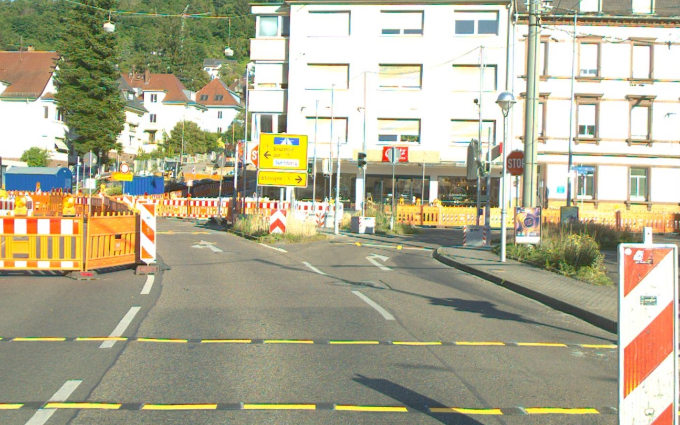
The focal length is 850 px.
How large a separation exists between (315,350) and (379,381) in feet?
4.58

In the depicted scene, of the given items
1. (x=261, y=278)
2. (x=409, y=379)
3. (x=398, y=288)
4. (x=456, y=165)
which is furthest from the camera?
(x=456, y=165)

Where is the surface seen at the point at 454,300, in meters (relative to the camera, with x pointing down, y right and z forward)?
(1.24, 1.69, 12.65)

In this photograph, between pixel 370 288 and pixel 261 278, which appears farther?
pixel 261 278

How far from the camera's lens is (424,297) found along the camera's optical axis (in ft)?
42.5

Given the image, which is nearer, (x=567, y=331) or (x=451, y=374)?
(x=451, y=374)

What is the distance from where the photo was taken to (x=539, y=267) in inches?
705

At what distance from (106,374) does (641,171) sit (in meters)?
49.9

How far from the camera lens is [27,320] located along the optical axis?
998 centimetres

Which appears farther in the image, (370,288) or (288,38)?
(288,38)

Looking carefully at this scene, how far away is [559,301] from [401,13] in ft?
126

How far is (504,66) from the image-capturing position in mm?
47970

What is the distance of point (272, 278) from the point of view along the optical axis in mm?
15646

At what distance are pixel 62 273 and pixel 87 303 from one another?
4.48m

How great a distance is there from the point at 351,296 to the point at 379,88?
37313 millimetres

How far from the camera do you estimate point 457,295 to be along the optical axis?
13416mm

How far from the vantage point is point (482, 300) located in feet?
41.7

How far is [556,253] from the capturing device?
63.3ft

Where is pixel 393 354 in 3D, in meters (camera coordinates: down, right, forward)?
(1.32, 0.51, 8.31)

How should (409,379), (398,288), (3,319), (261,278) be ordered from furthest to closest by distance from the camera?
(261,278) → (398,288) → (3,319) → (409,379)

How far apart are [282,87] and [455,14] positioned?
12.0 m

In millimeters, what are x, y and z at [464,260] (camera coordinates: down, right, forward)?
(1050, 2873, 19708)

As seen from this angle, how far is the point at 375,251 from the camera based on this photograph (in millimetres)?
23501
